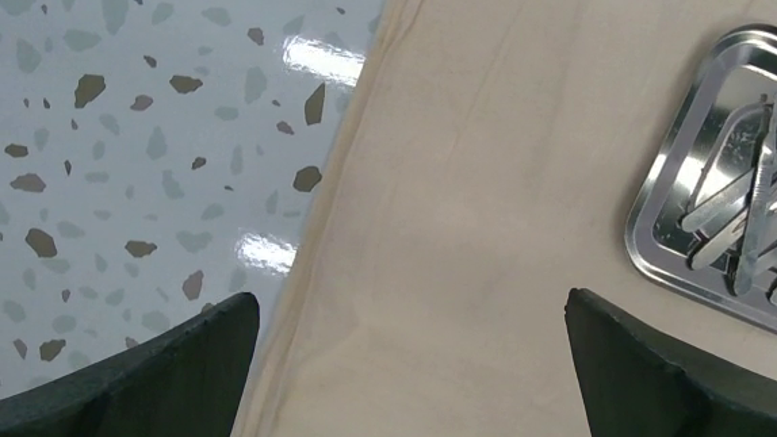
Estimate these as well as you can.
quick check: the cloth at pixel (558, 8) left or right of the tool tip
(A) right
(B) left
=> (A)
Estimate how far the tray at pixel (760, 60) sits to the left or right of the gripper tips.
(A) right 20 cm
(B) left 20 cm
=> (A)
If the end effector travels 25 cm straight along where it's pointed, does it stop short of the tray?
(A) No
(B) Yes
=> (A)
